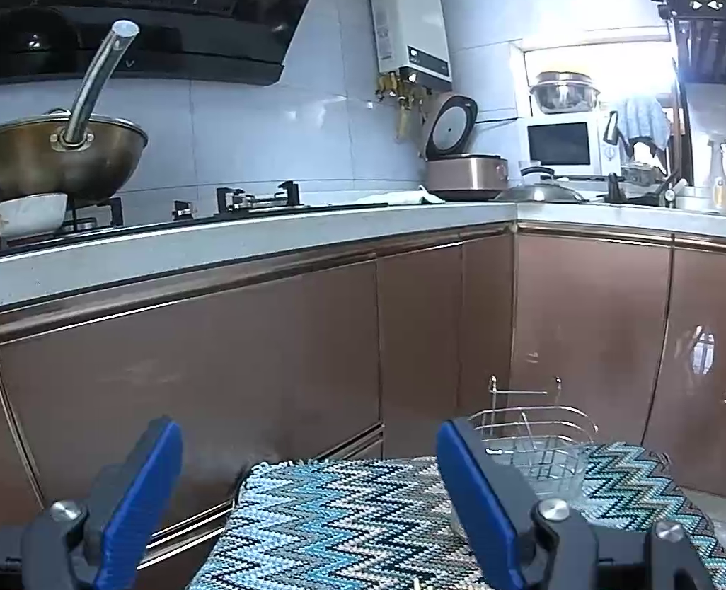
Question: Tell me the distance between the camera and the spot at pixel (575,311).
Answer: 107.2 centimeters

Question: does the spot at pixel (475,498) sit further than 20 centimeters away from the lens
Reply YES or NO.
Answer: NO

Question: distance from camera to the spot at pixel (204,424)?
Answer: 50.4 centimeters

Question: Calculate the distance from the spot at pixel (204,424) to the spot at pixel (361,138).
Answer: 122.6 centimeters

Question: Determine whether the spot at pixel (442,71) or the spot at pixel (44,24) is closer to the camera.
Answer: The spot at pixel (44,24)

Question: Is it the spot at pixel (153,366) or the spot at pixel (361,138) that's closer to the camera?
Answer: The spot at pixel (153,366)

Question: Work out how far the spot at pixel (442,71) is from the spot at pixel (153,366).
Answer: 160.0 centimeters

